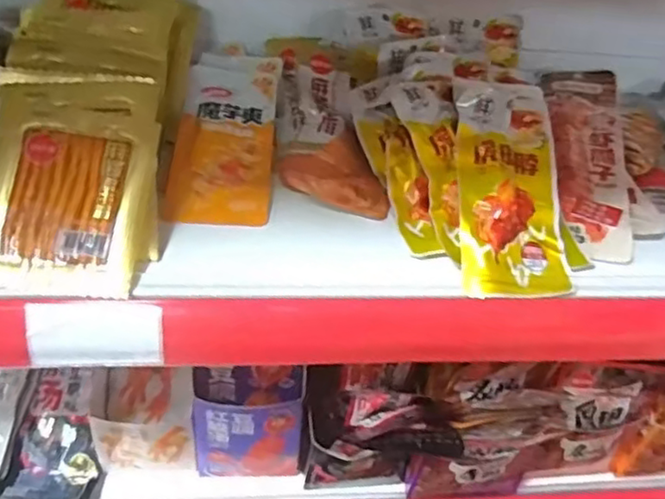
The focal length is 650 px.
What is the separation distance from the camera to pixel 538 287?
1.359 ft

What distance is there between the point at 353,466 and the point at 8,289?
0.296 m

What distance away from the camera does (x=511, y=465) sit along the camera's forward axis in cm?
53.6

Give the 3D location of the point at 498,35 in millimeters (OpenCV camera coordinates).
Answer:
(145, -186, 566)

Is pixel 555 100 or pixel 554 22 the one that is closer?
pixel 555 100

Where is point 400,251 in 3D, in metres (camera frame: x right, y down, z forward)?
(0.045, 0.001, 0.428)

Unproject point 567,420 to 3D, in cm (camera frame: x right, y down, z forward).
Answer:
(19.4, 14.1, 53.3)

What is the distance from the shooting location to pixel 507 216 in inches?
16.42

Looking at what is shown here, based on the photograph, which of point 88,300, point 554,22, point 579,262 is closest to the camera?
point 88,300

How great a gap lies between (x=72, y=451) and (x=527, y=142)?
440mm

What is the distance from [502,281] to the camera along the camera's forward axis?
40.9 centimetres

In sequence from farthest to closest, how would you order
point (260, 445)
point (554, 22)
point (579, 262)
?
point (554, 22) > point (260, 445) > point (579, 262)

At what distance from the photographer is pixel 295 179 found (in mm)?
439

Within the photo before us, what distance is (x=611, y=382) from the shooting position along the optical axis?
52.3cm

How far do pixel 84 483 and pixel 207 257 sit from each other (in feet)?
0.870

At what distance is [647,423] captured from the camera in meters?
0.552

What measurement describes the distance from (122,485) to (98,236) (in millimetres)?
269

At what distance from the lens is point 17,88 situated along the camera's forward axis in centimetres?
40.6

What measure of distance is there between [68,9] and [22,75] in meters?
0.084

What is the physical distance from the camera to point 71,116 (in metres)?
0.407

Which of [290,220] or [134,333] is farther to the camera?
[290,220]

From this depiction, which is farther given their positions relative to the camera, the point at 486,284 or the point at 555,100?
the point at 555,100

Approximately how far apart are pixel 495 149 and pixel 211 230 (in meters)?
0.194
